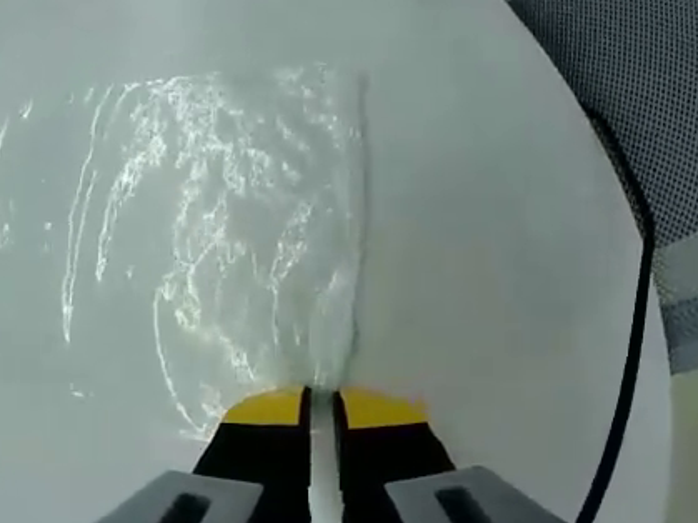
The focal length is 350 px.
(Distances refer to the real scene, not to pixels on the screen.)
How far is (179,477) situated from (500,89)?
0.696 ft

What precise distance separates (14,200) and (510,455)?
29.9 cm

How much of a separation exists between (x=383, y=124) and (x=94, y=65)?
0.619 ft

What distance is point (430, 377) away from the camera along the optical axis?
0.14 metres

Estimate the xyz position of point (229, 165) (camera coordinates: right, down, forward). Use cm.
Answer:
(-5.4, -4.3, 14.8)

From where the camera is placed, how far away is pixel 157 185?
0.14 metres

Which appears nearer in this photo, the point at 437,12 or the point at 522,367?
the point at 522,367

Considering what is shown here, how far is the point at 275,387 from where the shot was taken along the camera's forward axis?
132mm

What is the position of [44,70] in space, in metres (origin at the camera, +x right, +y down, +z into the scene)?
(-0.219, -0.132, 0.154)

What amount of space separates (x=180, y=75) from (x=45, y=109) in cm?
10.5

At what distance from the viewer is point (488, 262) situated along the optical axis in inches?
5.78

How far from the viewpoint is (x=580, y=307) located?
14.6cm

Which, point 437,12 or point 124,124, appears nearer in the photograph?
point 124,124

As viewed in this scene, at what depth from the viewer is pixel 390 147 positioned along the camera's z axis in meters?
0.15

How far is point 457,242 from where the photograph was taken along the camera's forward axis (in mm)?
148

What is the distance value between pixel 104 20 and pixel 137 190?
159mm

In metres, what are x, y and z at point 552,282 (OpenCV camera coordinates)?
(0.096, 0.012, 0.147)

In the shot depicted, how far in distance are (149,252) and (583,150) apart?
0.761 feet

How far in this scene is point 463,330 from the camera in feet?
0.46

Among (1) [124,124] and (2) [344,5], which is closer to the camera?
(1) [124,124]

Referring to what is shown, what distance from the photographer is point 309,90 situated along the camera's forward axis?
0.16m
